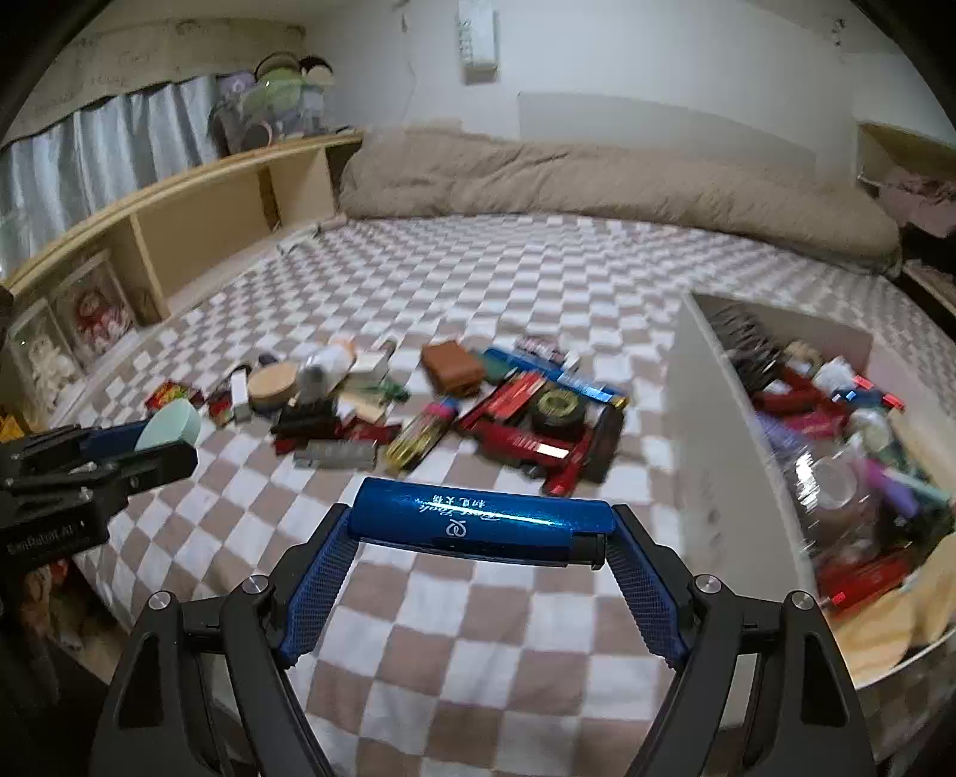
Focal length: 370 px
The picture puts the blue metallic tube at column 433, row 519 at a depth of 10.3 centimetres.
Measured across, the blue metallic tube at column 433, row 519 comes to 2.0 centimetres.
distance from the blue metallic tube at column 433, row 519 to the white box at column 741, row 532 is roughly 14.3 centimetres
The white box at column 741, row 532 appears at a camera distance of 13.6 centimetres.
